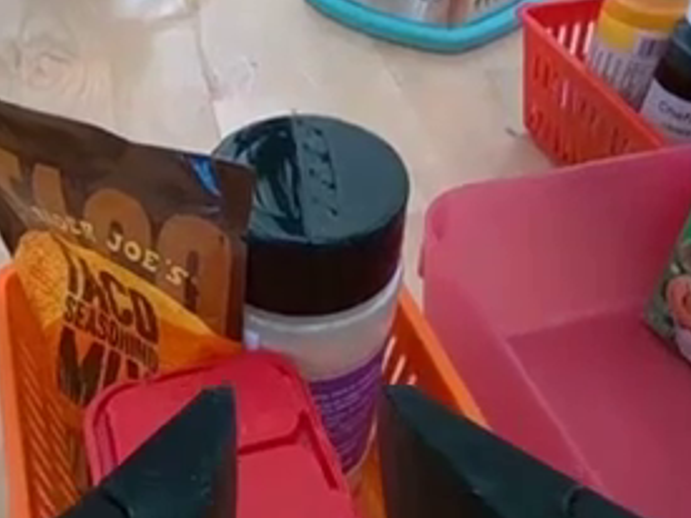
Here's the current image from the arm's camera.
Looking at point (275, 167) and point (430, 222), the camera sits closer to point (275, 167).
From point (430, 222) to point (621, 260) it is 8.3 centimetres.
In the depth comparison of point (177, 350) and point (652, 237), the closer one is point (177, 350).
Along the camera's viewing axis, point (687, 433) is 27.5 centimetres out.
Seen from the camera, point (586, 318) lies at a depth of 30.5 centimetres.
